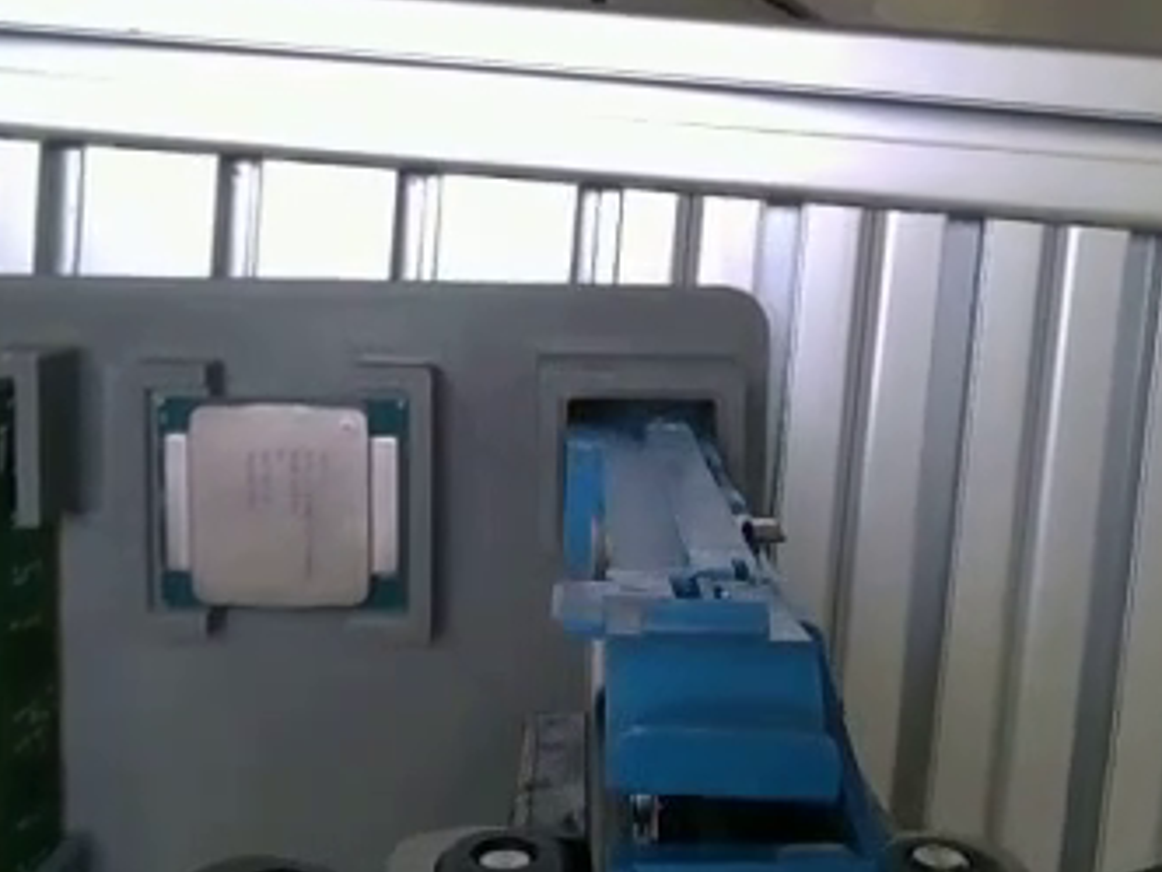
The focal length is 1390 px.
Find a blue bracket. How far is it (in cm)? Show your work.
Position in the image: (740, 828)
Edges: (603, 789), (850, 756)
Size in the image = √((850 − 603)² + (789 − 756)²) = 249 px
Physical size ≈ 2.2 cm
Distance = focal length × physical size ÷ size in the image = 1390 × 2.2 ÷ 249 = 12.3 cm
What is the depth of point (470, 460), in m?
0.293
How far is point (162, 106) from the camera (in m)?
0.305
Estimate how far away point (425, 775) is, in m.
0.296
